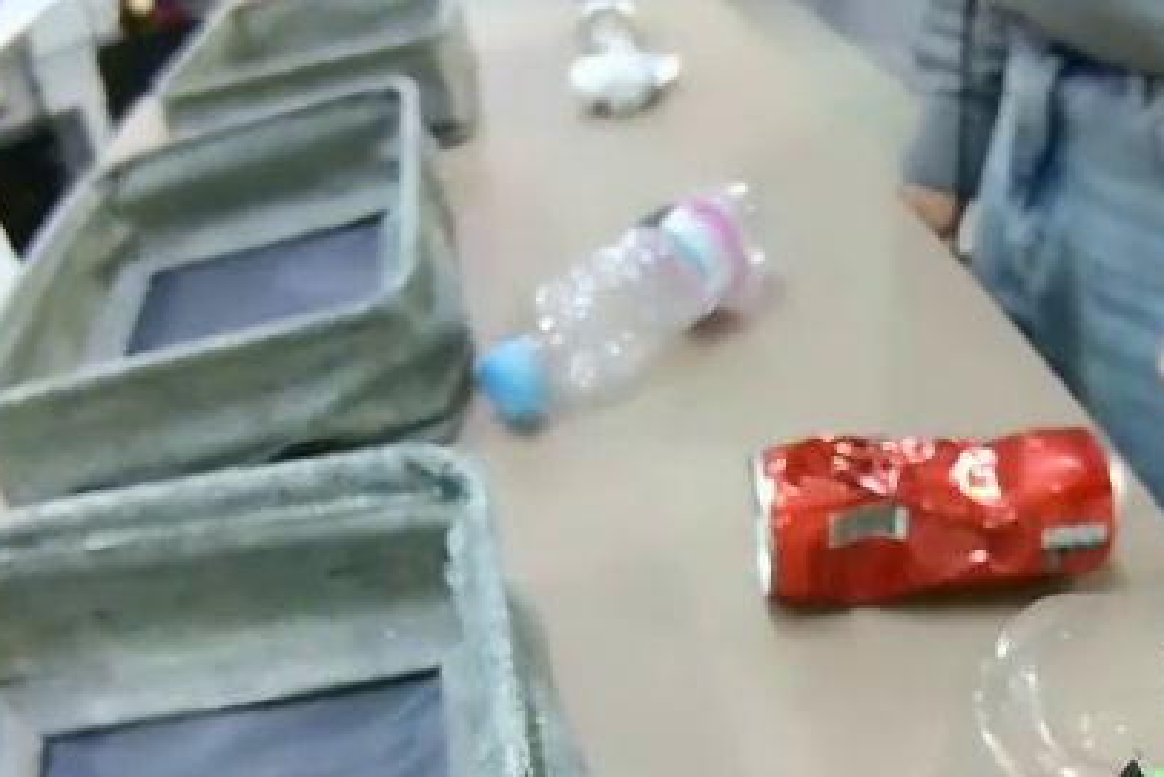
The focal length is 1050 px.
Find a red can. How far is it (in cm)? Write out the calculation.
Pixel: (936, 514)
Edge pixels: (759, 524), (1114, 511)
Apparent size = sqrt((1114 - 759)^2 + (524 - 511)^2) = 355 px
True size: about 12.1 cm
Distance = focal length * true size / apparent size = 1050 * 12.1 / 355 = 35.8 cm
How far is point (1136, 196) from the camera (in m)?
0.51
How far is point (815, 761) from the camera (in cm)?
32.1
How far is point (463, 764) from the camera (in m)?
0.31
